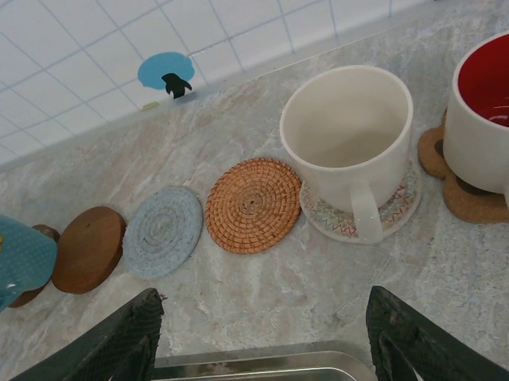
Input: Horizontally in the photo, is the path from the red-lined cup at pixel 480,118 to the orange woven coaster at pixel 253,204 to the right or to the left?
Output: left
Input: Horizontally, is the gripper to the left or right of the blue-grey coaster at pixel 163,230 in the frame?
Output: right
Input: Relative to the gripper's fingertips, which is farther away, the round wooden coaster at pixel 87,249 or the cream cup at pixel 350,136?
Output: the round wooden coaster
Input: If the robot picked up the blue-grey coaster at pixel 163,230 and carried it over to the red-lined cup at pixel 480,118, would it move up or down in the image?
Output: up
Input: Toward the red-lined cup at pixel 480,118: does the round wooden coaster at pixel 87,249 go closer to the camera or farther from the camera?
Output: closer
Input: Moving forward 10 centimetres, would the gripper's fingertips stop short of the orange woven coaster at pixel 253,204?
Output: yes
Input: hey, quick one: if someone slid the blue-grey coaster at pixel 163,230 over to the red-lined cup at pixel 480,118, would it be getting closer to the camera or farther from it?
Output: closer
